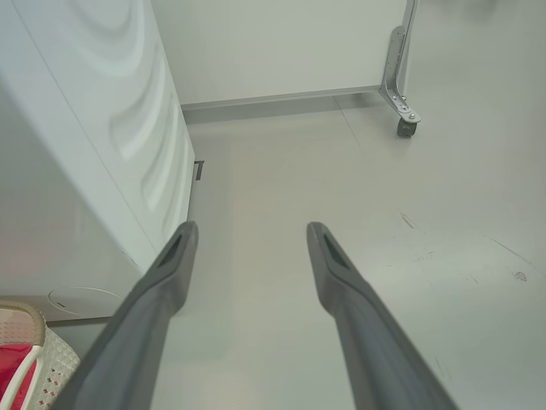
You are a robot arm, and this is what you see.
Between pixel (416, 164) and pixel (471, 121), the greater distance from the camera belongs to pixel (471, 121).
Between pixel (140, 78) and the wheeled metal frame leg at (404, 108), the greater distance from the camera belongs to the wheeled metal frame leg at (404, 108).
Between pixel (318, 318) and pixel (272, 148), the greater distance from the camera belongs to pixel (272, 148).
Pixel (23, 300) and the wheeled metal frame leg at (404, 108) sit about 976 millimeters from each other.
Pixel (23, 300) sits 366 millimeters from the camera.
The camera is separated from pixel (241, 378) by 403 millimeters.
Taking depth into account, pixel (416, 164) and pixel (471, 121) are 293 millimeters apart.
